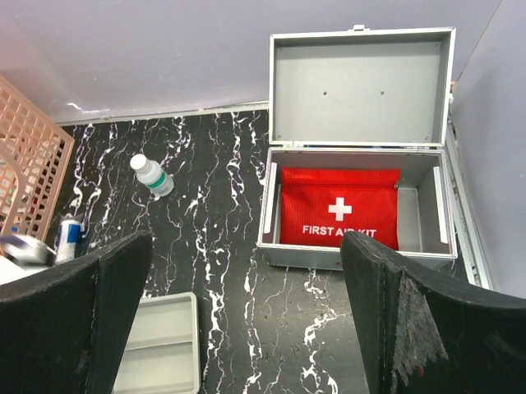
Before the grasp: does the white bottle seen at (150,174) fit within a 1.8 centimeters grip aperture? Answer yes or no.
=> No.
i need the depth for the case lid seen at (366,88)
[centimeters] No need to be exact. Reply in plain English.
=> The case lid seen at (366,88) sits 49 centimeters from the camera.
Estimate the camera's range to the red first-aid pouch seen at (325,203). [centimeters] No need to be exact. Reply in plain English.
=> The camera is separated from the red first-aid pouch seen at (325,203) by 52 centimeters.
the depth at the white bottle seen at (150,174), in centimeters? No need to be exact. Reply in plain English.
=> The distance between the lens and the white bottle seen at (150,174) is 57 centimeters.
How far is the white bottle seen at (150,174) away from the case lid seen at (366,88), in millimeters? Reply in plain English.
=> The real-world distance between the white bottle seen at (150,174) and the case lid seen at (366,88) is approximately 383 millimeters.
